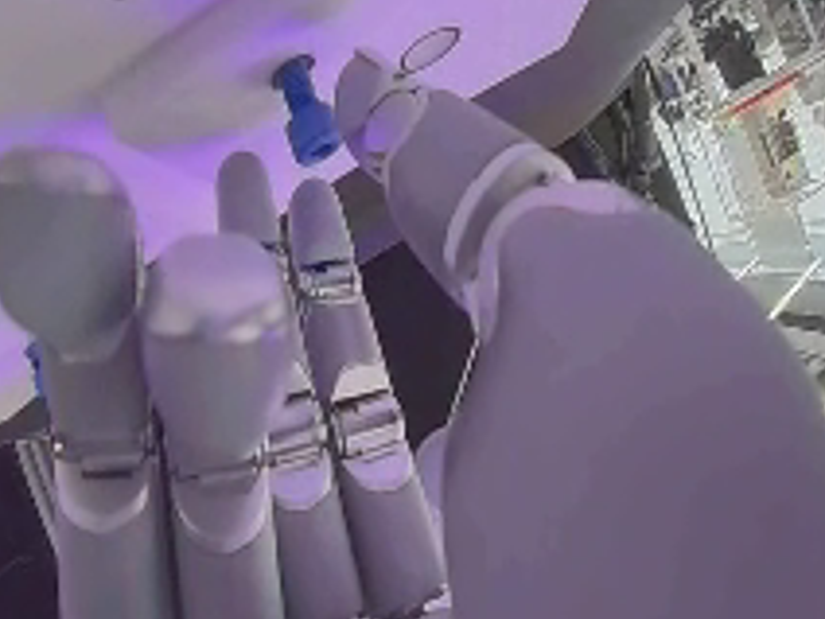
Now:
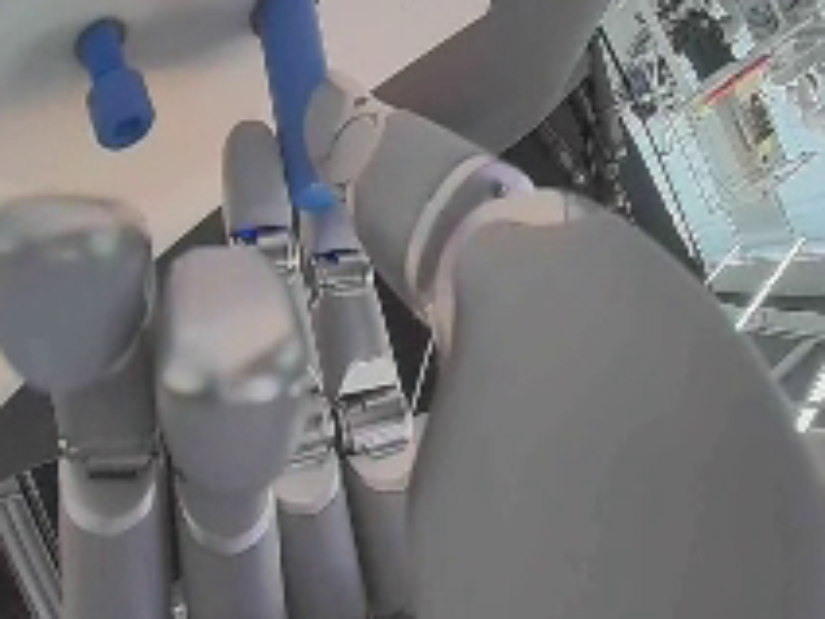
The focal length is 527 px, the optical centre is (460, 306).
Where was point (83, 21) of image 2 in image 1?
[278, 47]
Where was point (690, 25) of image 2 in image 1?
[723, 34]
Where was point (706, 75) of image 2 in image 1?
[735, 87]
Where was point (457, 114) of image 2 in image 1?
[512, 115]
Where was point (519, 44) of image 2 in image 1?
[581, 66]
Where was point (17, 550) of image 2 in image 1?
[41, 492]
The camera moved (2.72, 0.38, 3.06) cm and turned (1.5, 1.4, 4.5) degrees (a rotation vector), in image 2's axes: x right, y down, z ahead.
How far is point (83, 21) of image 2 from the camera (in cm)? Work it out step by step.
Match in image 1: (278, 47)
Lens distortion: too large to triangulate
Depth ≈ 8.6 cm
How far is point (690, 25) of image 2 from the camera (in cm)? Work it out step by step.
Match in image 1: (723, 34)
Lens distortion: too large to triangulate
Depth ≈ 284.9 cm
